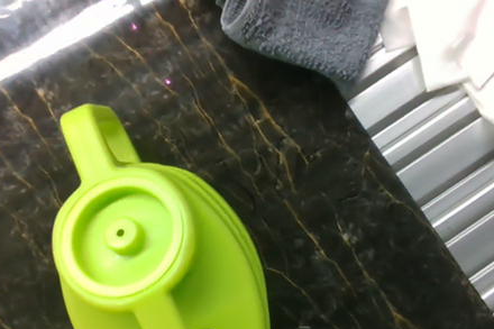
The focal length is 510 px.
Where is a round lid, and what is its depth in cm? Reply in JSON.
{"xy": [127, 226], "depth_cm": 28.4}
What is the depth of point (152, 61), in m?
0.449
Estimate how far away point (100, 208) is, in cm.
29.9
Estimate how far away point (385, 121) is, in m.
0.463
